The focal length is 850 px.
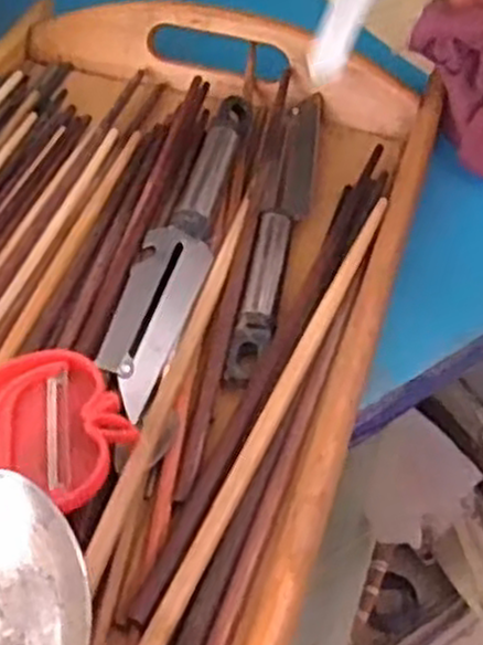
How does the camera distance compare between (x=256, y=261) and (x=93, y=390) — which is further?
(x=256, y=261)

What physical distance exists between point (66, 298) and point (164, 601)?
0.138 m

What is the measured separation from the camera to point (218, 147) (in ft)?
1.338

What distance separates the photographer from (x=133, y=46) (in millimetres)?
473

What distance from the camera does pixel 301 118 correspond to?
0.437 m

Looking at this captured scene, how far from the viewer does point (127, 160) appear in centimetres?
41.7

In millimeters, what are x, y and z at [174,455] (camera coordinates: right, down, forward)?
(-25, 49, 324)

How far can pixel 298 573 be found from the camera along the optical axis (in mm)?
288

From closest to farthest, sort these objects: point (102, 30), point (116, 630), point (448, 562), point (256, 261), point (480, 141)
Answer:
point (116, 630), point (256, 261), point (480, 141), point (102, 30), point (448, 562)

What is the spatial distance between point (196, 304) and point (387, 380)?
0.284ft

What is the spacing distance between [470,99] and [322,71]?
0.457ft

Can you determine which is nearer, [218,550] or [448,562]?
[218,550]

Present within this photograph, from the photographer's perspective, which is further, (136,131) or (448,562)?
(448,562)

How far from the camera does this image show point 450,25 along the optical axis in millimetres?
431

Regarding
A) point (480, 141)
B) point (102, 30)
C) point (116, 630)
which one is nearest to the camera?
point (116, 630)

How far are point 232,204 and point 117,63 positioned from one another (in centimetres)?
14.0

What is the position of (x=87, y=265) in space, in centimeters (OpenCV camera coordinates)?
(-6.7, -2.5, 37.5)

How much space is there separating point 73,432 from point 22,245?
0.367 feet

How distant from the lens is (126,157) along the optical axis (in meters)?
0.420

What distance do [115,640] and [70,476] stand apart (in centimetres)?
5.5

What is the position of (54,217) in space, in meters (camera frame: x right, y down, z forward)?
(-0.086, -0.049, 0.395)

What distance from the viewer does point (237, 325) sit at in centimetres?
35.3

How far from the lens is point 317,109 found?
44.7 cm
